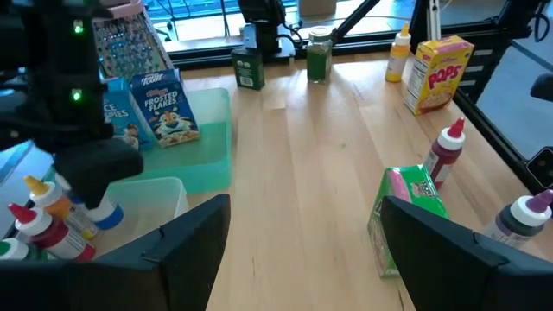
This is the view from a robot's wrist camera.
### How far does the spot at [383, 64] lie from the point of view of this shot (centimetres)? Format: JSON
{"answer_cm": 65.4}

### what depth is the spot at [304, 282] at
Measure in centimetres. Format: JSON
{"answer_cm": 32.8}

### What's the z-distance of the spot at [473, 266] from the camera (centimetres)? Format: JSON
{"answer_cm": 6.2}

